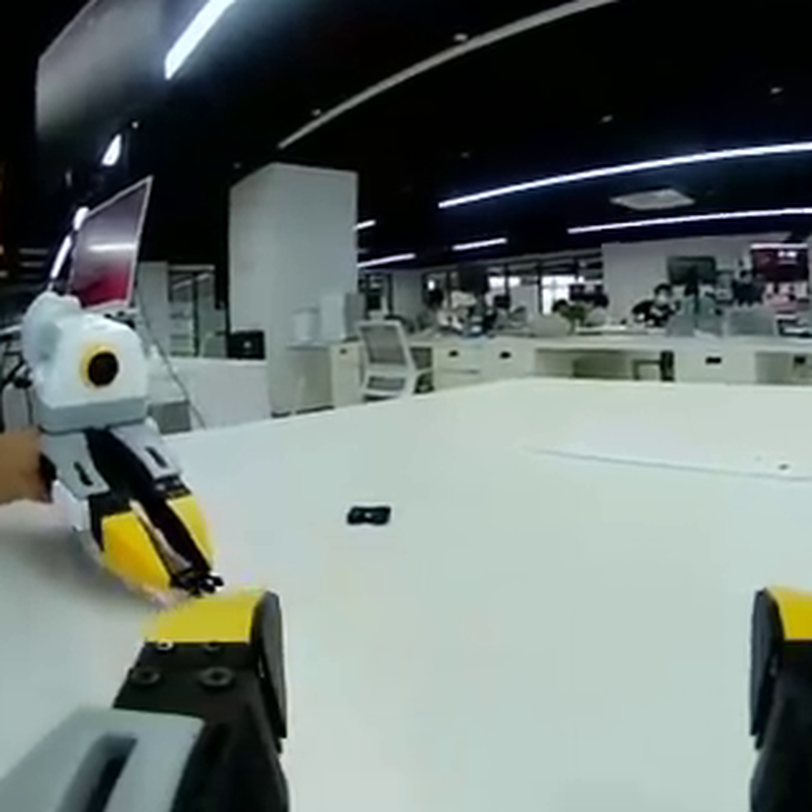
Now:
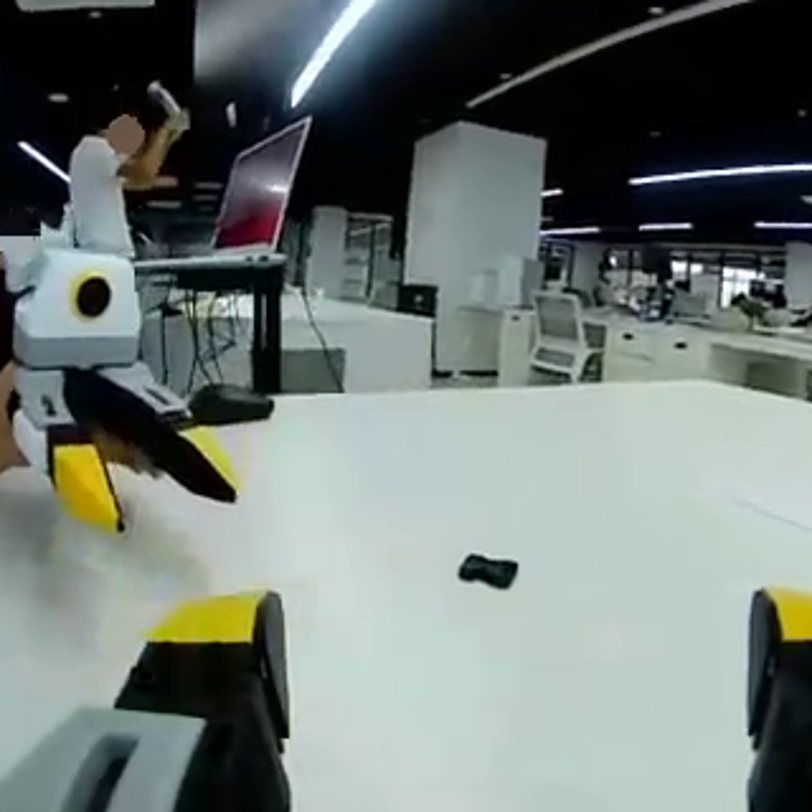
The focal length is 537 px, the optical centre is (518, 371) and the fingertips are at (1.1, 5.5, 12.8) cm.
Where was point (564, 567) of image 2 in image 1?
[459, 536]
